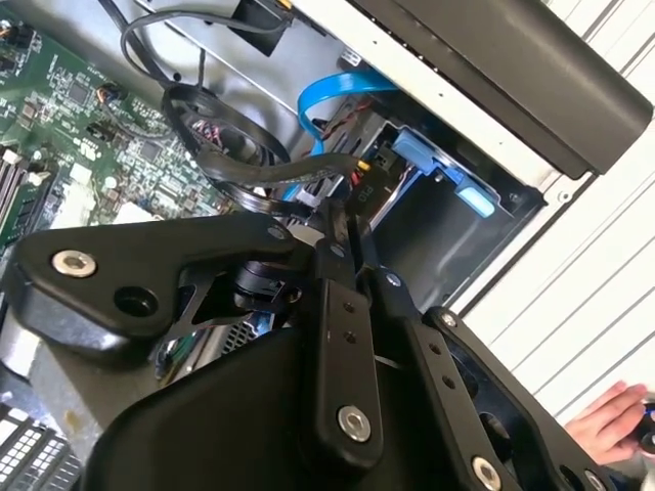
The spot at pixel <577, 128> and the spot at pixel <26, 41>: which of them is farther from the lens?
Given the spot at pixel <577, 128> and the spot at pixel <26, 41>, the farther one from the lens is the spot at pixel <26, 41>.
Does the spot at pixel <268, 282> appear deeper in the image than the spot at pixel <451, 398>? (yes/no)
Yes
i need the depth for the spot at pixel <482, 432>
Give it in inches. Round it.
From the look of it, the spot at pixel <482, 432> is 3 in from the camera.
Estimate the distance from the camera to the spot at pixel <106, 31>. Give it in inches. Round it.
Along the camera's viewing axis, the spot at pixel <106, 31> is 11 in out.
